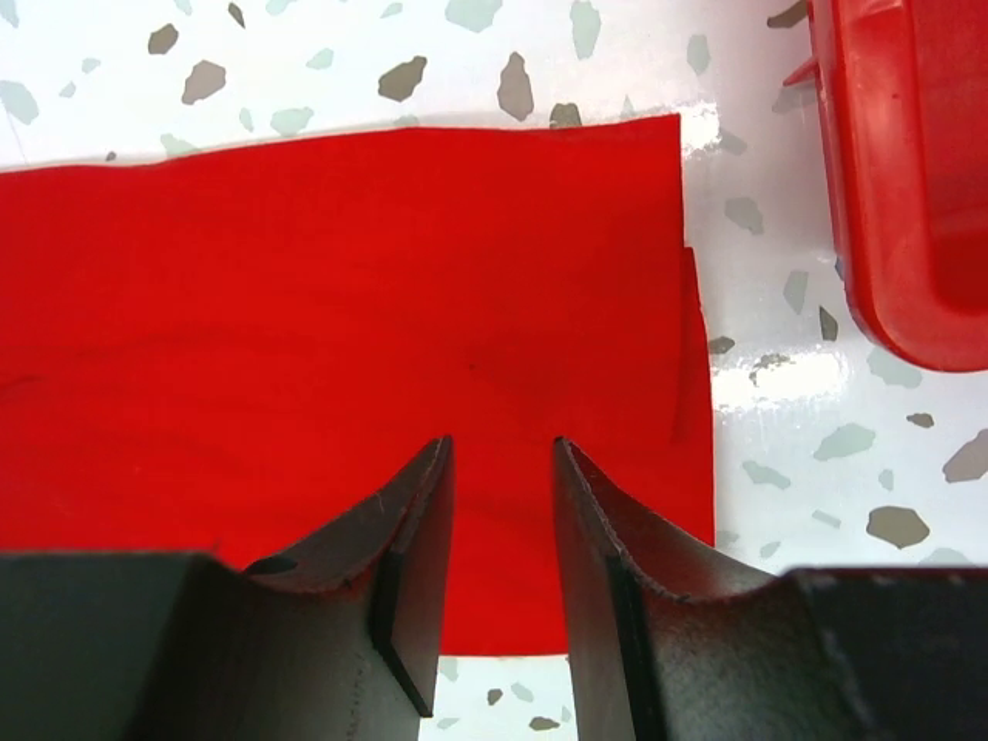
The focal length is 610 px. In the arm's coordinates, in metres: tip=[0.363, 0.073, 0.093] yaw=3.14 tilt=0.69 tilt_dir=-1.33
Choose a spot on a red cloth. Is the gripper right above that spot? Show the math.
Red cloth: at (241, 331)
Where the gripper would land: (543, 385)
Error right in the image: about -0.120 m
Error up in the image: about 0.017 m
Image right, in the arm's axes = (cos(yaw), sin(yaw)) = (cos(3.14), sin(3.14)) = (-1.000, 0.002)
Image up, in the arm's axes = (-sin(yaw), cos(yaw)) = (-0.002, -1.000)
Move = error right * image right + error up * image up = -0.120 * (-1.000, 0.002) + 0.017 * (-0.002, -1.000) = (0.120, -0.017) m
New position = tip + move = (0.363, 0.073) + (0.120, -0.017) = (0.483, 0.056) m
Length of the move = sqrt(0.120^2 + (-0.017)^2) = 0.121 m
Lined up (within 0.02 m)? 0.121 >= 0.02, so no
